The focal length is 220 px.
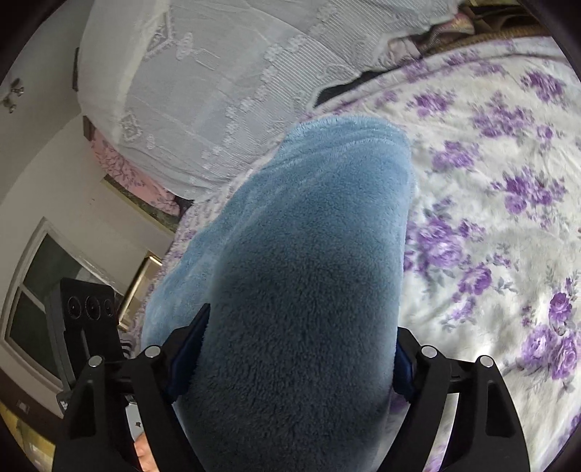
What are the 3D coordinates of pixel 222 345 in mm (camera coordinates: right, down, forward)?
(-25, 35, 74)

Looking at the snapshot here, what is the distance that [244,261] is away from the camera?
3.49 inches

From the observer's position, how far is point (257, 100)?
498mm

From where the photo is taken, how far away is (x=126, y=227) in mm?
1332

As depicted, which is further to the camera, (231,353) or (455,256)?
(455,256)

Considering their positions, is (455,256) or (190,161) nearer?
(455,256)

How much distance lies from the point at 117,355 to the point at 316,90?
0.60 m

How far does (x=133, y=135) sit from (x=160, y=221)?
969 mm

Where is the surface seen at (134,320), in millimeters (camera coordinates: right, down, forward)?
(-713, 325, 787)

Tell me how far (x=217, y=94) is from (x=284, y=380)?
68.3cm

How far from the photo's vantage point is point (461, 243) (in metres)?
0.11

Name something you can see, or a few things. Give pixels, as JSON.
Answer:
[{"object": "window", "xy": [40, 287]}, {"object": "purple-flowered bedspread", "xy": [490, 218]}]

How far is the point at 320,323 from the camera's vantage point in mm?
70

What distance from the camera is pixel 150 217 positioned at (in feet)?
4.81

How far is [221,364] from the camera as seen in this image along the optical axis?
0.228 feet

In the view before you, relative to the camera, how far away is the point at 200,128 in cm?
61.5

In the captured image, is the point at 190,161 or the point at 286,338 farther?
the point at 190,161

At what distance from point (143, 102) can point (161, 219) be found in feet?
3.78
